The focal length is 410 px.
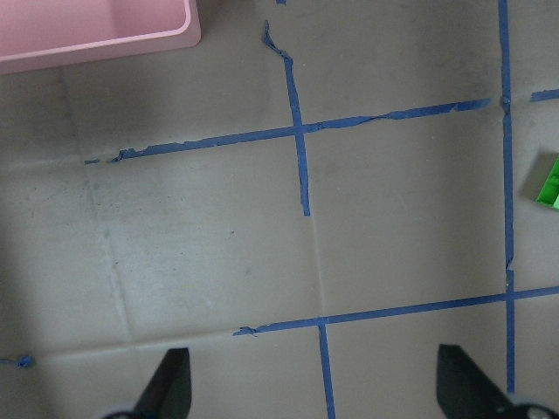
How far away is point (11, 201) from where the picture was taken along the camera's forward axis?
1.572ft

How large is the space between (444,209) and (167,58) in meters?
0.362

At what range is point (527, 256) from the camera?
0.496 metres

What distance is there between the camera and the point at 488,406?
11.0 cm

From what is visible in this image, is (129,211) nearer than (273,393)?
Yes

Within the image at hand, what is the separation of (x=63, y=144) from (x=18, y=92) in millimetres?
73

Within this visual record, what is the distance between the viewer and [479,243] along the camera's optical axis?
493 millimetres

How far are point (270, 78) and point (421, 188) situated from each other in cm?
21.6

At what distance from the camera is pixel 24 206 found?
1.577 feet

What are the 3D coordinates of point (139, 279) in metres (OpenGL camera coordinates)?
(-0.175, -0.087, -0.500)

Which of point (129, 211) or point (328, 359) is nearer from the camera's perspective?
point (129, 211)

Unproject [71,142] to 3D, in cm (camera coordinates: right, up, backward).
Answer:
(-24.1, 7.7, -46.5)

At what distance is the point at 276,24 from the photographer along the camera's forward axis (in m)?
0.440

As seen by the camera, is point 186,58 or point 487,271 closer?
point 186,58

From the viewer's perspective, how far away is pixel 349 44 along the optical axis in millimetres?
445

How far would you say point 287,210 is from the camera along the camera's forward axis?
1.585ft

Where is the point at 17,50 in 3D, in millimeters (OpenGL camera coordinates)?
(-289, 175, -443)

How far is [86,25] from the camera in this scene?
1.436 ft

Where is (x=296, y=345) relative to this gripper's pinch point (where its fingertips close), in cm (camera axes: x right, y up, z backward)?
(0.8, -11.6, -35.9)

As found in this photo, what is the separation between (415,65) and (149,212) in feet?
1.138

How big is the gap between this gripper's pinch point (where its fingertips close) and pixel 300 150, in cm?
33.3

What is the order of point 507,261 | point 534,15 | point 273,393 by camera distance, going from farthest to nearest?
point 273,393
point 507,261
point 534,15

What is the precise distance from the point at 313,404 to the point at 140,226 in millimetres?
322

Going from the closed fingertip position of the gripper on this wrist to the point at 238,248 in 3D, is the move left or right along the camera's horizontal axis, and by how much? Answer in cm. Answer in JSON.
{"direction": "left", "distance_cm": 6.4}

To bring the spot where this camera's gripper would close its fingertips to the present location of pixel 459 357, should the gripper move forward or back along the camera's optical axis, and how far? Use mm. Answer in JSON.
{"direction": "back", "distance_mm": 29}

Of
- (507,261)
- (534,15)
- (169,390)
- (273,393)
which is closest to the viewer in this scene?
(169,390)

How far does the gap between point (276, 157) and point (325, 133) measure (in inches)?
2.44
